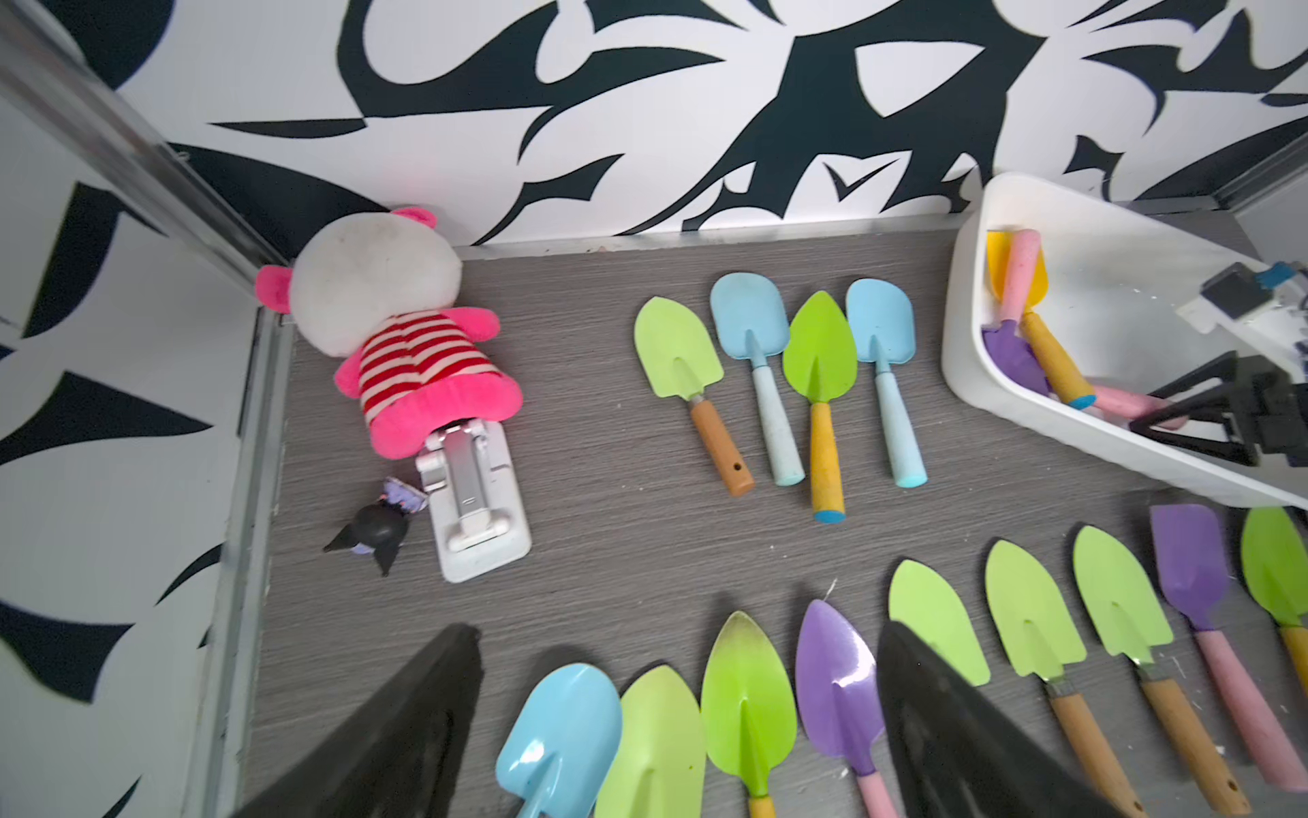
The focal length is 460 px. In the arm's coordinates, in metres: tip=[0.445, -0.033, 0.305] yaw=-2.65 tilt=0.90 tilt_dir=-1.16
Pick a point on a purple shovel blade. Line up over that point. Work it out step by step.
Purple shovel blade: pixel (842, 717)
Spot straight below the gripper: (630, 625)
Error right in the picture ≈ 0.161 m
Error up in the picture ≈ -0.059 m
Picture right, in the arm's axes = (cos(yaw), sin(yaw)) = (cos(-2.65), sin(-2.65)) = (-0.882, -0.472)
Picture up, in the arm's axes = (-sin(yaw), cos(yaw)) = (0.472, -0.882)
Move = error right * picture right + error up * picture up = 0.161 * (-0.882, -0.472) + (-0.059) * (0.472, -0.882) = (-0.170, -0.024) m
Target = tip + move = (0.445, -0.033) + (-0.170, -0.024) = (0.275, -0.057) m
Length of the move = sqrt((-0.170)^2 + (-0.024)^2) = 0.172 m
Lined up before moving (within 0.02 m)? 0.172 >= 0.02, so no
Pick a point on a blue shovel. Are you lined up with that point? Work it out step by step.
Blue shovel: pixel (879, 308)
Spot straight below the gripper: (630, 625)
Error right in the picture ≈ 0.243 m
Error up in the picture ≈ 0.274 m
Picture right, in the arm's axes = (cos(yaw), sin(yaw)) = (cos(-2.65), sin(-2.65)) = (-0.882, -0.472)
Picture up, in the arm's axes = (-sin(yaw), cos(yaw)) = (0.472, -0.882)
Move = error right * picture right + error up * picture up = 0.243 * (-0.882, -0.472) + 0.274 * (0.472, -0.882) = (-0.085, -0.356) m
Target = tip + move = (0.445, -0.033) + (-0.085, -0.356) = (0.360, -0.389) m
Length of the move = sqrt((-0.085)^2 + (-0.356)^2) = 0.366 m
Lined up (within 0.02 m)? 0.366 >= 0.02, so no
